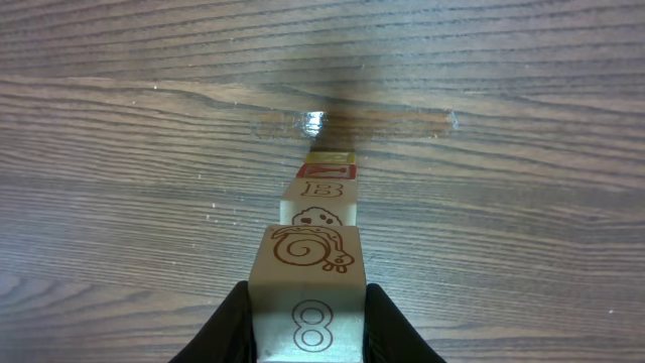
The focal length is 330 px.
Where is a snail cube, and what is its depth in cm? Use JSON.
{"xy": [307, 272], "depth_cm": 8.4}
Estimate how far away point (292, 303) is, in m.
0.082
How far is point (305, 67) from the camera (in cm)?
20.1
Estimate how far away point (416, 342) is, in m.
0.062
